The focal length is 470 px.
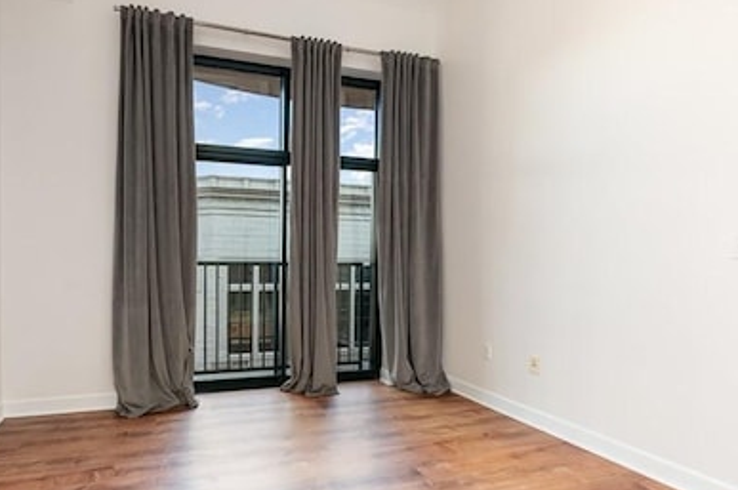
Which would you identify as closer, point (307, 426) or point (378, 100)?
point (307, 426)

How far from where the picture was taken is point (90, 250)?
2934 millimetres

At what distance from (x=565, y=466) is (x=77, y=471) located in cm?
248

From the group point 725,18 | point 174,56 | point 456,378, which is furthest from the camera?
point 456,378

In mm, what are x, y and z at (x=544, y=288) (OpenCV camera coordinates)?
(1054, 292, 3230)

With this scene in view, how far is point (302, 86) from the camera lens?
3.54m

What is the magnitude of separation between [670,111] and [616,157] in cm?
31

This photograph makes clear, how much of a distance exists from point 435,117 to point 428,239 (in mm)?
1010

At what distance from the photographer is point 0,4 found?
274cm

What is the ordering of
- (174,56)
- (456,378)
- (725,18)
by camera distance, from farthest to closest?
(456,378) → (174,56) → (725,18)

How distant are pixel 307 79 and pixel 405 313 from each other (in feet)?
6.42

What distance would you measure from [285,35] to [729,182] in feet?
9.23

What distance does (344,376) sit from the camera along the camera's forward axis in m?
3.95

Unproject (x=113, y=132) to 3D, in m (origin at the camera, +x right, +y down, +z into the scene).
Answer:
(-1.78, -0.78, 3.02)

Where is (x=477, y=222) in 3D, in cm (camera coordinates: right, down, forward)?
(76, -16, 377)

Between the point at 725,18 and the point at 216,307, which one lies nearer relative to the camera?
the point at 725,18

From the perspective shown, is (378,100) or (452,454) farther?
(378,100)

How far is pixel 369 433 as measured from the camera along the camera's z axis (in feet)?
9.25

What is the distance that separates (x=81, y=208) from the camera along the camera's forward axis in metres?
2.92

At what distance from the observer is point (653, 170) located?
2.69m

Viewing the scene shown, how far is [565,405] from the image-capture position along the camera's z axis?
3043mm

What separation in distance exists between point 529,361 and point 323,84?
2430 mm

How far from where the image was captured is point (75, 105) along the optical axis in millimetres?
2913
